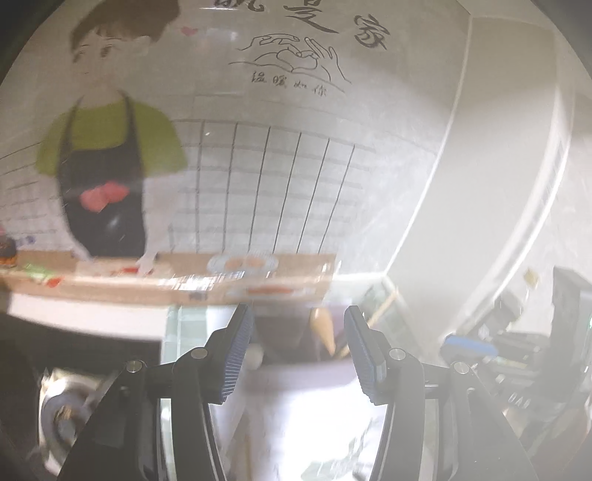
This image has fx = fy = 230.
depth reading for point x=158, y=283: 13.1 in
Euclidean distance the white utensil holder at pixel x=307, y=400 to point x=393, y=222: 13.6 in
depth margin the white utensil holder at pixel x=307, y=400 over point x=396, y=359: 8.6 in
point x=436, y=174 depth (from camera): 13.7 in
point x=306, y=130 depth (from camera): 10.3 in
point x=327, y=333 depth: 11.7 in
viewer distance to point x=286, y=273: 15.9 in
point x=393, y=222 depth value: 16.0 in
